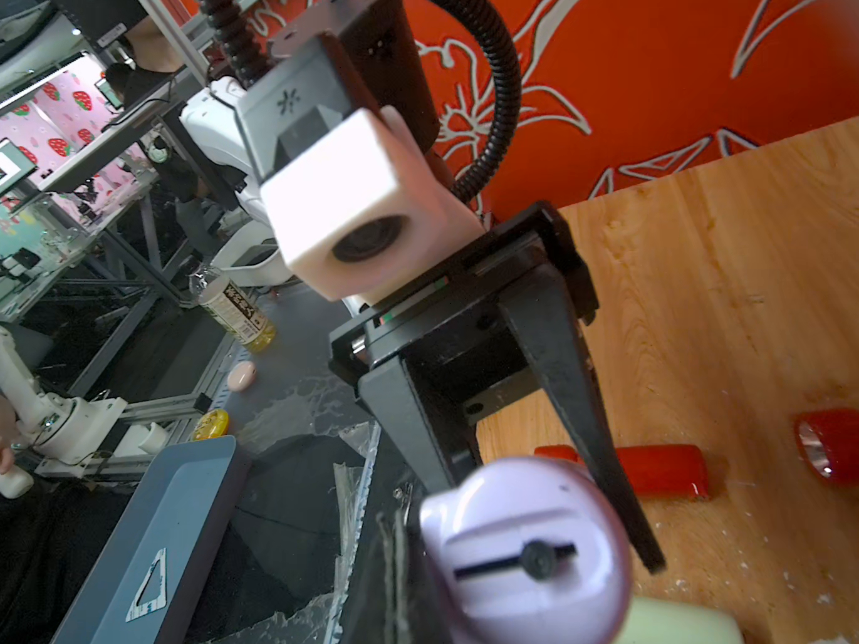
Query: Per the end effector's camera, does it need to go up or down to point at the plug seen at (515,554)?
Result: up
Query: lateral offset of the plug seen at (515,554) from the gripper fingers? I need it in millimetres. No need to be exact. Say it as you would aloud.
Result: right: twenty-one millimetres
